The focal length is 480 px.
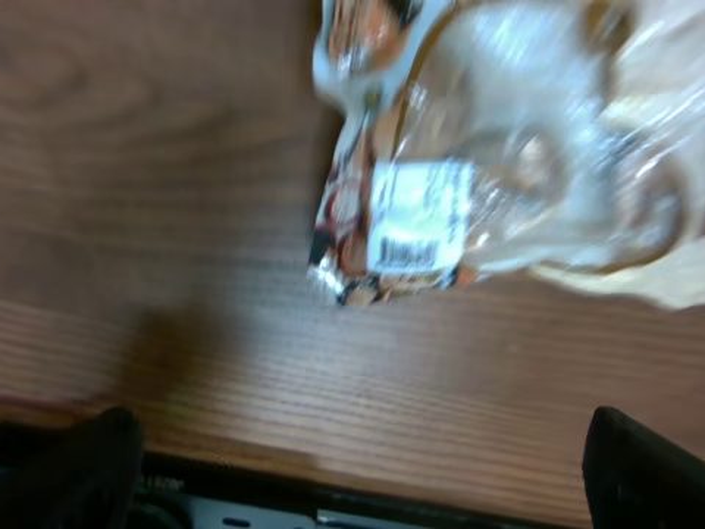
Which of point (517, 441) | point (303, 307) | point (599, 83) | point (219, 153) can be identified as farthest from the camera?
point (517, 441)

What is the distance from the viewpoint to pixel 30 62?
0.633 feet

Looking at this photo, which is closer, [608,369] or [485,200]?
[485,200]

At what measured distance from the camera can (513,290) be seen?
241 mm

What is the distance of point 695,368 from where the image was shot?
0.869 feet

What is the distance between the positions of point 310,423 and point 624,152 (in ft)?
0.685

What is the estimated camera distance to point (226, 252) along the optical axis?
229 mm

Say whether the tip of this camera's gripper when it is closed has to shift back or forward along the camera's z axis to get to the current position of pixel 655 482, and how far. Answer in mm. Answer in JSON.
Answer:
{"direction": "back", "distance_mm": 24}

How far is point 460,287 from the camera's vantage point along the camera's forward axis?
24.0 centimetres

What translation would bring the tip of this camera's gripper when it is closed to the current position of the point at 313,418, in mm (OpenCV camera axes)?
(-22, 54, 178)

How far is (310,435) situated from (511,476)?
0.129m

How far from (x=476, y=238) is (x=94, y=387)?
21.7 cm

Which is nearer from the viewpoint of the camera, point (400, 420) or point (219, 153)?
point (219, 153)

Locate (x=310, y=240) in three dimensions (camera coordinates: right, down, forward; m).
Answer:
(-0.020, -0.012, 0.228)

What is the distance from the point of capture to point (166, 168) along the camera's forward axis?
212 mm

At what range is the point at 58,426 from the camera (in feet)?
0.891

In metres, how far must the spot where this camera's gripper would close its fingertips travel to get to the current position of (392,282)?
0.120

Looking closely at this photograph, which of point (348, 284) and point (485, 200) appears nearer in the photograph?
point (485, 200)

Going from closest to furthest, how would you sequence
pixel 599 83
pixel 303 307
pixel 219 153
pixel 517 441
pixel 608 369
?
pixel 599 83 < pixel 219 153 < pixel 303 307 < pixel 608 369 < pixel 517 441

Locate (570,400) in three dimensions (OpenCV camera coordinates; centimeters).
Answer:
(12.5, 7.8, 27.2)

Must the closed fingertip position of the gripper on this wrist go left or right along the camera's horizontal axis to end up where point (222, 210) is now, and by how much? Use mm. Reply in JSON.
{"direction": "left", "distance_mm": 59}

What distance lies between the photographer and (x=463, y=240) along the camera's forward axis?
196 millimetres

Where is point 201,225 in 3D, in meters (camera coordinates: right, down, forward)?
(-0.070, -0.018, 0.223)

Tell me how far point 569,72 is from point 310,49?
0.331ft

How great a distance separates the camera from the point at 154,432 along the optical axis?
10.82 inches

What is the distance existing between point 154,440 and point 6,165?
0.542 feet

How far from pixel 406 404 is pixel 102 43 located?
22.8 cm
